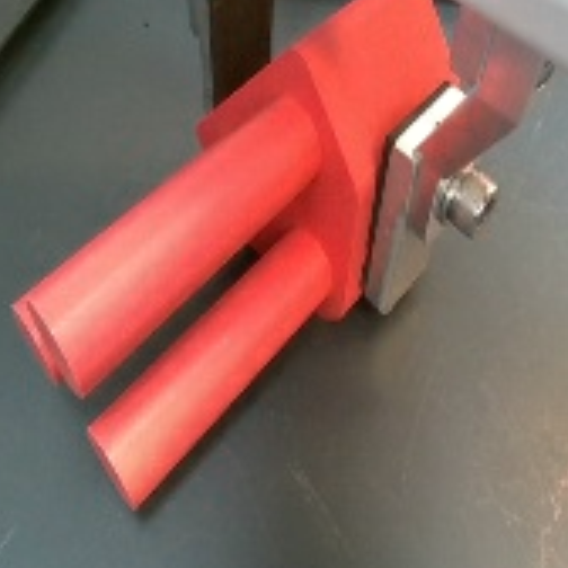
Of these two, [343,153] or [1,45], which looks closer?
[343,153]

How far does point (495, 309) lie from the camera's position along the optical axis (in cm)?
14.4

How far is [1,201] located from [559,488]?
16.6cm

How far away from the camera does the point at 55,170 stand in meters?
0.172

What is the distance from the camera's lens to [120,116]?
187 millimetres

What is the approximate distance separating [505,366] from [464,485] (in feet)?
0.095

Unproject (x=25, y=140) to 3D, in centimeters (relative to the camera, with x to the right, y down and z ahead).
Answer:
(-8.9, -3.7, 18.0)

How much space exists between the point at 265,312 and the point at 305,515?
0.037m

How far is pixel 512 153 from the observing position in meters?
0.178

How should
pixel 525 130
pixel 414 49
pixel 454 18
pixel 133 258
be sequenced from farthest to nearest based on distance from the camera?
pixel 454 18 > pixel 525 130 > pixel 414 49 > pixel 133 258

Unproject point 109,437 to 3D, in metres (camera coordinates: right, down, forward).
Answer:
(-0.037, 0.025, 0.112)

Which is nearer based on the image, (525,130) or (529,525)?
(529,525)

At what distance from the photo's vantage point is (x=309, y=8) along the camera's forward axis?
0.225 metres

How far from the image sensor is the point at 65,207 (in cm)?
16.3

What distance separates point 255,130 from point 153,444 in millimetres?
56

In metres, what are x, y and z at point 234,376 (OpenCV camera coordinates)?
(-0.012, 0.016, 0.124)

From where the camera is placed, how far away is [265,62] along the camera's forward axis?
16.5 cm

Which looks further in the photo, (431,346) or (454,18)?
(454,18)

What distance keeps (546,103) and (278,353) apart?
0.127m

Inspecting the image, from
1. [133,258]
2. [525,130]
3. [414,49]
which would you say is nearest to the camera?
[133,258]

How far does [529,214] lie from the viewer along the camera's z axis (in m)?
0.163

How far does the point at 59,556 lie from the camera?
0.109 metres

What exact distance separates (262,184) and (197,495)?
0.175 feet
